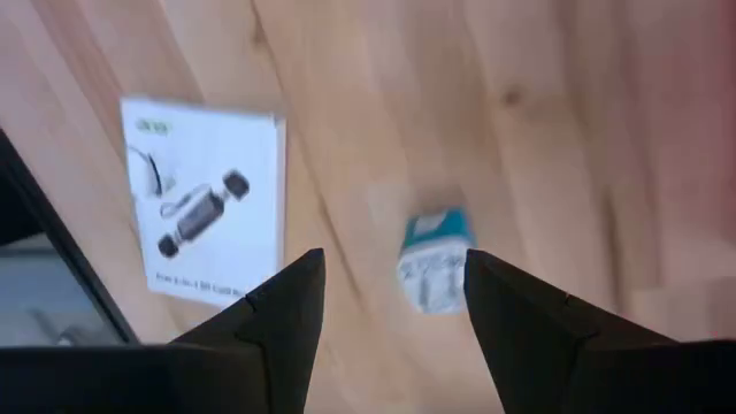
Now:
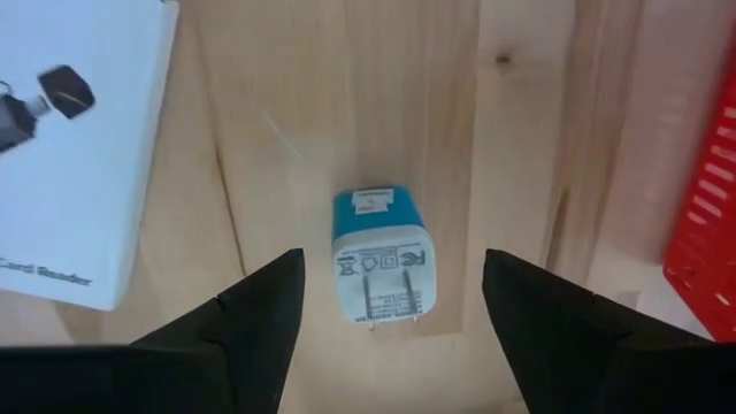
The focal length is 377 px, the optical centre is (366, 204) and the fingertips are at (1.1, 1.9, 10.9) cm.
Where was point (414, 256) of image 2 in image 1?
[454, 259]
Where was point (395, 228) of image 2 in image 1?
[438, 239]
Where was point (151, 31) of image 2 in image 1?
[272, 142]
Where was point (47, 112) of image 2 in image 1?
[228, 197]
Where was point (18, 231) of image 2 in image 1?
[219, 268]
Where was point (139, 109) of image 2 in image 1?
[273, 187]
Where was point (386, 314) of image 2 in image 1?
[444, 306]
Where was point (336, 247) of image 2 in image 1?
[399, 258]
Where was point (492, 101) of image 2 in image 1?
[511, 132]
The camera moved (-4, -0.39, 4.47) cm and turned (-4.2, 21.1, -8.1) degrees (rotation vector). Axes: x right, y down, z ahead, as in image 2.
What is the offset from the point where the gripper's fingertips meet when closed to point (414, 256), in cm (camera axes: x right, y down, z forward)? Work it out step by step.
Match in image 1: (454, 259)
Lens distortion: small
Corrected for the turn = (454, 259) rotated by (4.2, -21.1, 8.1) degrees = (307, 232)
Disparity in x = 307 - 414 = -107 px
Pixels from centre = 307 - 366 = -59 px
Depth = (focal length * move right - pixels from centre * move ahead) / disparity = (377 * (-4) - (-59) * 4.47) / (-107) = (-1508 - (-263.73)) / (-107) = -1244.27 / (-107) = 11.6 cm
Right of the camera = (x - centre x) * depth / focal length = (414 - 366) * 11.6 / 377 = 1.5 cm
Down from the camera = (y - centre y) * depth / focal length = (256 - 204) * 11.6 / 377 = 1.6 cm
Offset = (right, down, depth) - fingertips = (1.5, 1.6, 11.6) - (1.1, 1.9, 10.9) = (0.4, -0.3, 0.7) cm
If I closed now, would that point be between the fingertips? maybe
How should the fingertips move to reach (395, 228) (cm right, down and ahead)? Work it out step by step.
Match in image 1: (438, 239)
Lens distortion: small
Corrected for the turn = (438, 239) rotated by (4.2, -21.1, 8.1) degrees = (294, 211)
Disparity in x = 294 - 395 = -101 px
Pixels from centre = 294 - 366 = -72 px
Depth = (focal length * move right - pixels from centre * move ahead) / disparity = (377 * (-4) - (-72) * 4.47) / (-101) = (-1508 - (-321.84)) / (-101) = -1186.16 / (-101) = 11.7 cm
Right of the camera = (x - centre x) * depth / focal length = (395 - 366) * 11.7 / 377 = 0.9 cm
Down from the camera = (y - centre y) * depth / focal length = (228 - 204) * 11.7 / 377 = 0.7 cm
Offset = (right, down, depth) - fingertips = (0.9, 0.7, 11.7) - (1.1, 1.9, 10.9) = (-0.2, -1.2, 0.8) cm
If I closed now, would that point be between the fingertips? maybe
